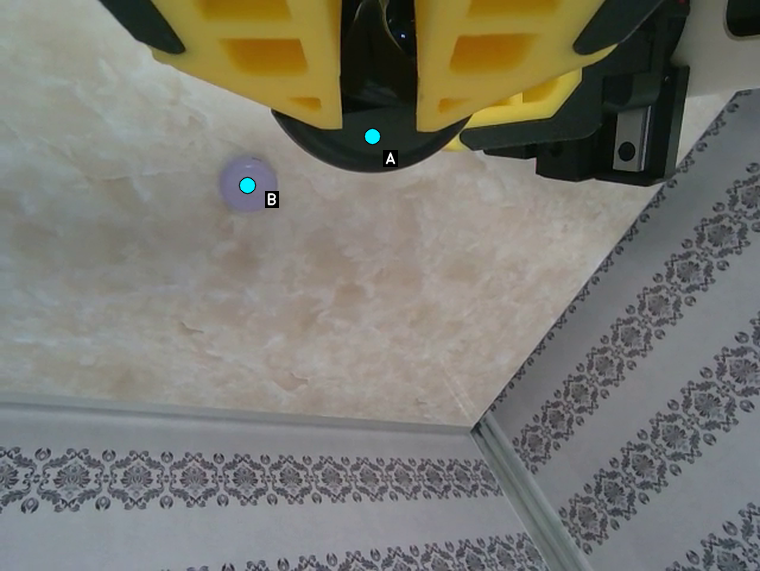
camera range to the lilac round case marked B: 410mm.
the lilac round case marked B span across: 50mm.
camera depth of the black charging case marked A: 97mm.
